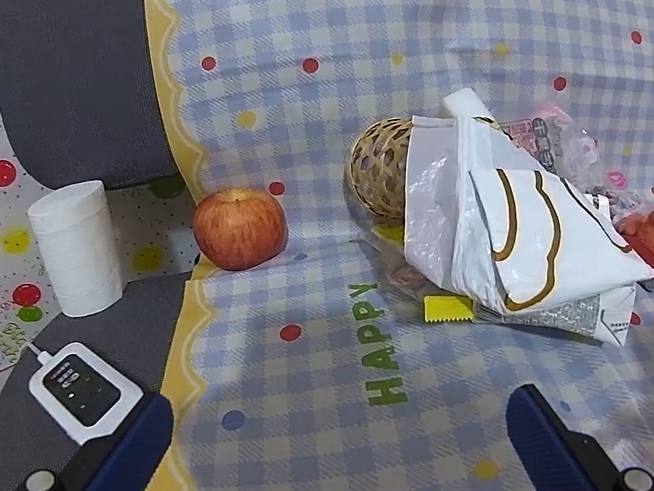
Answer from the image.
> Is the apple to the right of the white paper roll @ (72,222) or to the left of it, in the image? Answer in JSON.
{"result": "right"}
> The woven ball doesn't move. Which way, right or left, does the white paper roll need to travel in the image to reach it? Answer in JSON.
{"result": "right"}
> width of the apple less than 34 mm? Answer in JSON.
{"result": false}
